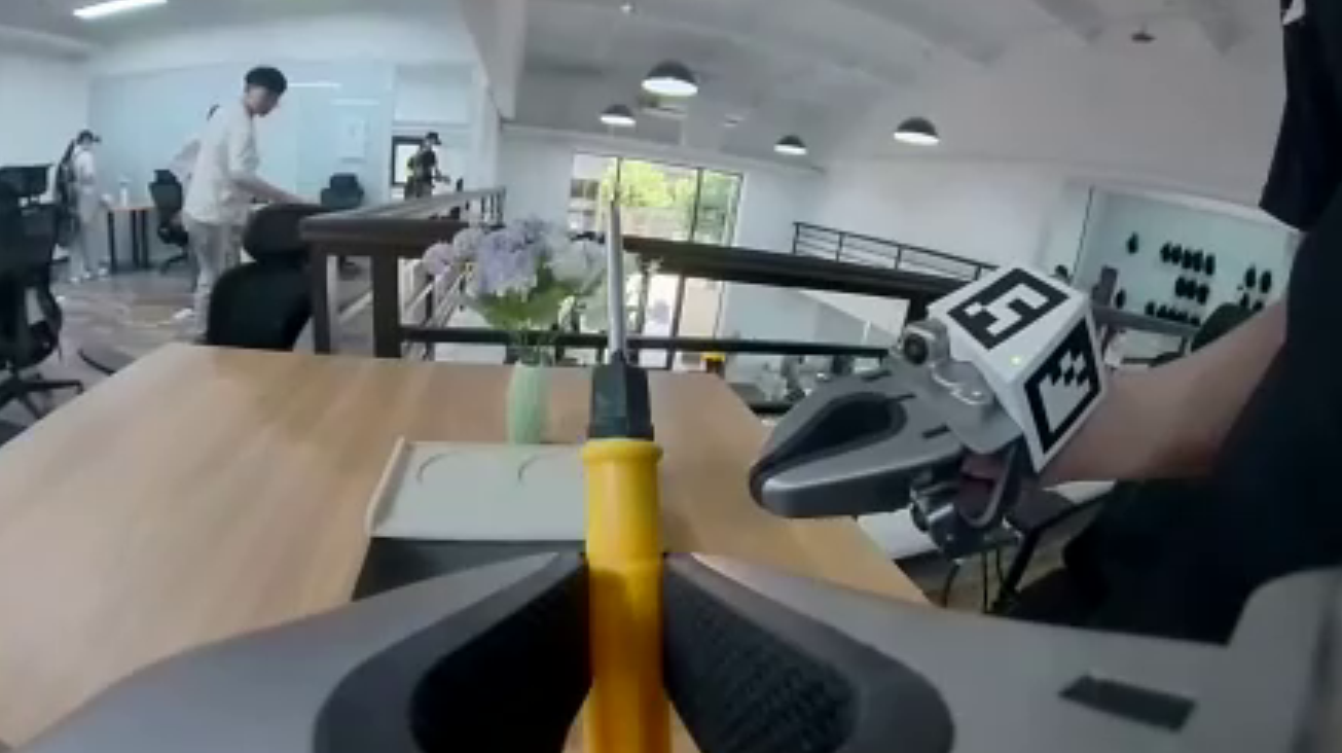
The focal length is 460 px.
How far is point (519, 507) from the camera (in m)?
0.418
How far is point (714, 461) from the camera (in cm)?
66.8
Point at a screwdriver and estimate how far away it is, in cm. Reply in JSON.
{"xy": [621, 504], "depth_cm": 11.1}
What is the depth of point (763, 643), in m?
0.073
